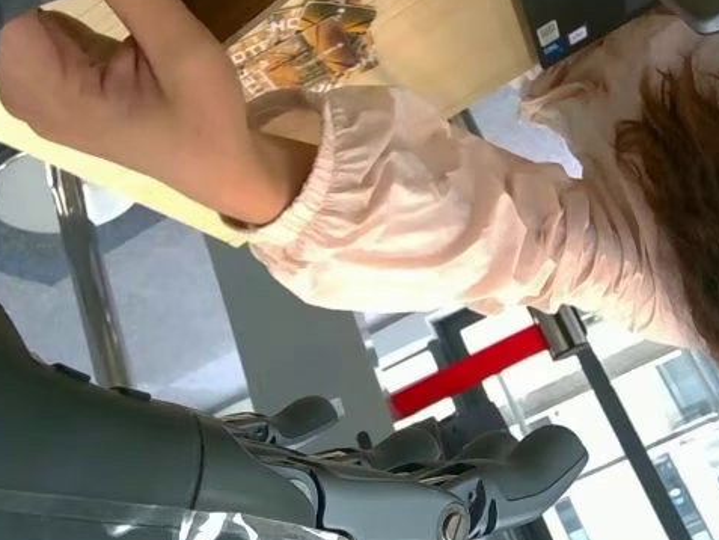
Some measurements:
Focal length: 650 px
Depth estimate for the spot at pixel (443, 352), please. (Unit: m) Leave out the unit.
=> 3.148
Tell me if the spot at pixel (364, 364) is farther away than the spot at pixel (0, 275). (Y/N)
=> N
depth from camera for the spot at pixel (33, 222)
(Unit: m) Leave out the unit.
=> 1.633
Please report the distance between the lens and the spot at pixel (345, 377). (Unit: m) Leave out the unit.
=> 0.971
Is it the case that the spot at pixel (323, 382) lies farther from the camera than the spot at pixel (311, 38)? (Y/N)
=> Y
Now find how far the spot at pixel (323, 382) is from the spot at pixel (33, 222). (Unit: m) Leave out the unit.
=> 1.035
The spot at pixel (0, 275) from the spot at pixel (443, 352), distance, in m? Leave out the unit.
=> 1.974
